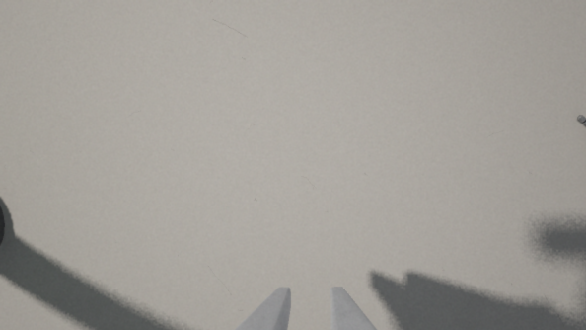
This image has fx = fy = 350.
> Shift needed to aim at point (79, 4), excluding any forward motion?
I'd say 168 mm left and 165 mm up.
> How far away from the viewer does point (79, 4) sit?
Estimated at 250 mm.
